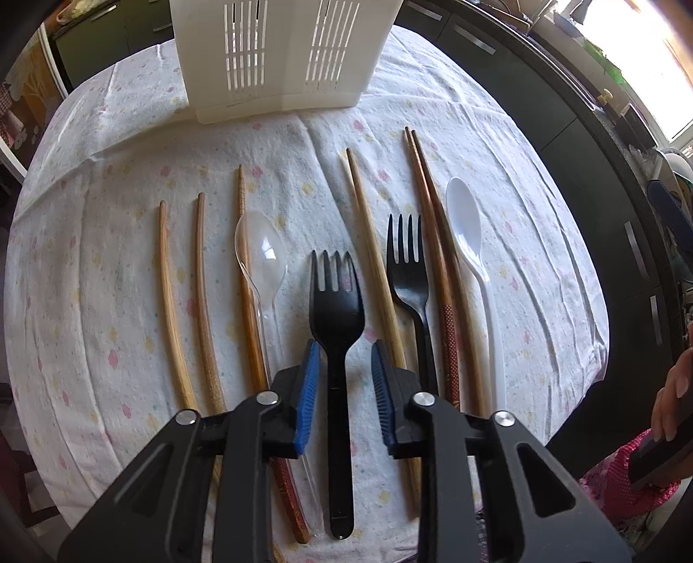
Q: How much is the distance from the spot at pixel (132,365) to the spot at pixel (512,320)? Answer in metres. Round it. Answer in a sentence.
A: Going straight from the spot at pixel (132,365) to the spot at pixel (512,320) covers 0.24 metres.
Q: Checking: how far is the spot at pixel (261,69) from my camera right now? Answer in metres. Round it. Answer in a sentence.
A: From the lens, the spot at pixel (261,69) is about 0.12 metres away.
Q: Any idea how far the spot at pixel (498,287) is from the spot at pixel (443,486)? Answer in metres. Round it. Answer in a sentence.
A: The direct distance between the spot at pixel (498,287) and the spot at pixel (443,486) works out to 0.16 metres.
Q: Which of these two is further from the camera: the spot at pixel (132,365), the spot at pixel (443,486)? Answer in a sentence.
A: Of the spot at pixel (132,365) and the spot at pixel (443,486), the one sitting further away is the spot at pixel (132,365).
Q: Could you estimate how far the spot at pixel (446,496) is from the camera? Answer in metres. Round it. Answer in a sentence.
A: The spot at pixel (446,496) lies at roughly 0.04 metres from the camera.
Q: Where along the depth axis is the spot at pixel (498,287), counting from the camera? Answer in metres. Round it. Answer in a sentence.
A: The camera sees the spot at pixel (498,287) at a depth of 0.17 metres.
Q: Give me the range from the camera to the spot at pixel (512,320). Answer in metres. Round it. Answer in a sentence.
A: Measured from the camera, the spot at pixel (512,320) is 0.16 metres away.
